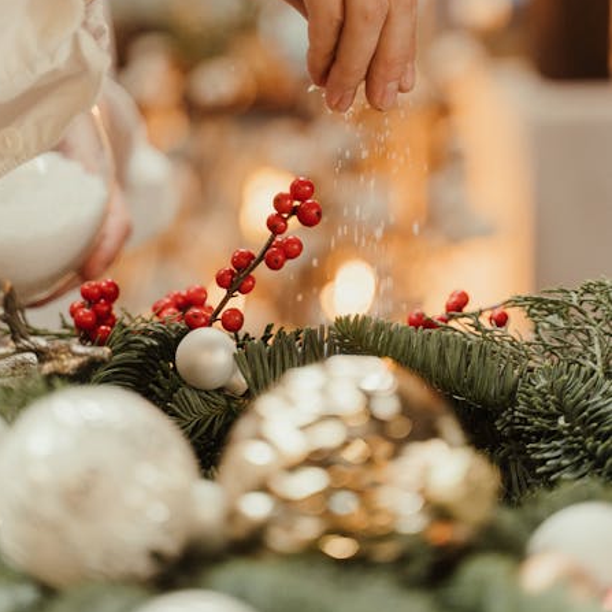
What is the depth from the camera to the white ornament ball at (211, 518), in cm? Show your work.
Opposite edges: (208, 480), (209, 548)
Actual span across the view: about 2.0 cm
Span in the image = sqrt((209 - 208)^2 + (548 - 480)^2) = 68 px
Focal length: about 2100 px
Depth = focal length * actual span / span in the image = 2100 * 2.0 / 68 = 61.8 cm
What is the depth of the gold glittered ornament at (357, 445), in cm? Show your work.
Opposite edges: (215, 477), (499, 477)
Actual span across the view: about 8.5 cm
Span in the image = 499 - 215 = 284 px
Depth = focal length * actual span / span in the image = 2100 * 8.5 / 284 = 62.9 cm
